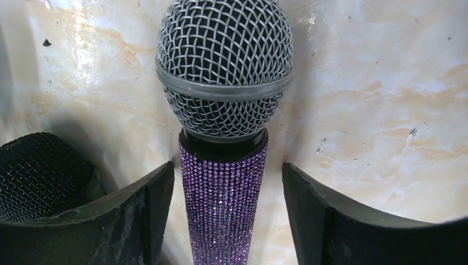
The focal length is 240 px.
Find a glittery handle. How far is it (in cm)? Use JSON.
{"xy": [221, 184], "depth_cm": 10.1}
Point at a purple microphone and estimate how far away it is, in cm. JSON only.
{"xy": [224, 60], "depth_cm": 6.9}
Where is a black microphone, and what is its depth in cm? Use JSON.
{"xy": [51, 183], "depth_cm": 11.5}
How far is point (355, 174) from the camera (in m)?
0.153
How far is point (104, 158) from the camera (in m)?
0.150
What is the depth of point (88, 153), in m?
0.148
